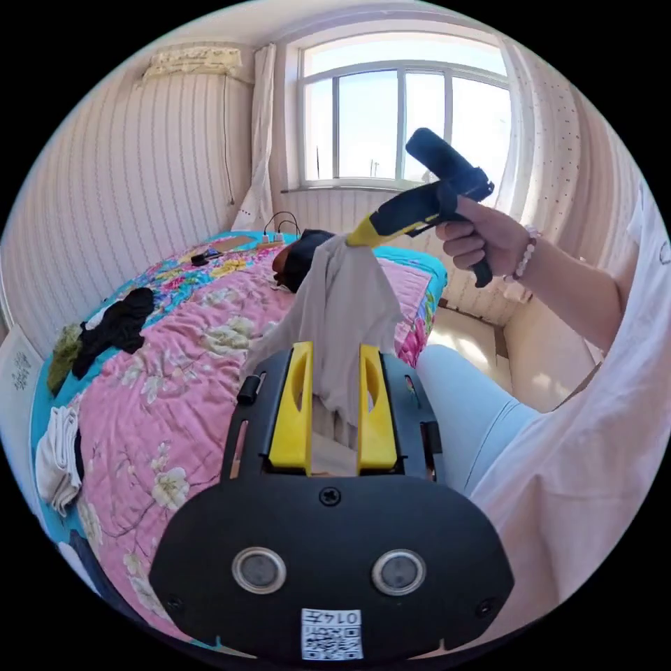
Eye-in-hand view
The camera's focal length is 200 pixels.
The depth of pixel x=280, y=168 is 163 cm.
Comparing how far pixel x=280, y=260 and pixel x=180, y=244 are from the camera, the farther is pixel x=180, y=244.
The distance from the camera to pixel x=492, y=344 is 145 cm.
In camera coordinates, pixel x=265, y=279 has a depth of 84 cm.
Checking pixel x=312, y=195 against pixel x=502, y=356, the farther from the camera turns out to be pixel x=312, y=195.
